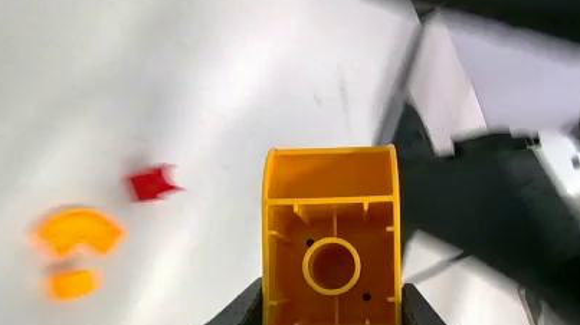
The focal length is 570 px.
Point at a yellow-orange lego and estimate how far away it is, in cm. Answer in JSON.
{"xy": [333, 220], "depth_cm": 13.3}
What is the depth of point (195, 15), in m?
0.366
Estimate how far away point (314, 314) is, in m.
0.131
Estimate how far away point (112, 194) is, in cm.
30.2
